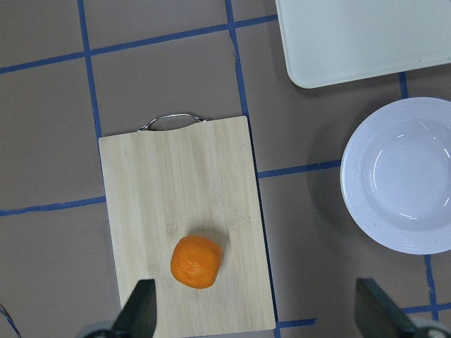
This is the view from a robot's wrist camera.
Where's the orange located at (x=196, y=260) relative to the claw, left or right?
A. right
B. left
B

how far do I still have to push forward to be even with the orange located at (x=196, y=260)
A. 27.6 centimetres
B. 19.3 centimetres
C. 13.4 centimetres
A

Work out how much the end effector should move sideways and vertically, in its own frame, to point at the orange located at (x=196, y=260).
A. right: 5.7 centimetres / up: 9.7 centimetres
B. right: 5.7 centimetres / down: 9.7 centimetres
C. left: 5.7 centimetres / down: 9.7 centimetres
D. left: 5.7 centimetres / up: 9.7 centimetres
C

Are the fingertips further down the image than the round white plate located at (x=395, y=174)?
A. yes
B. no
A

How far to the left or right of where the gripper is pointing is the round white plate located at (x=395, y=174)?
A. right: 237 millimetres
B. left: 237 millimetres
A

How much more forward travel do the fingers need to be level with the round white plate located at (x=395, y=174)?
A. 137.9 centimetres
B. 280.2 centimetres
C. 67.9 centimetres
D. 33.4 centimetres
D

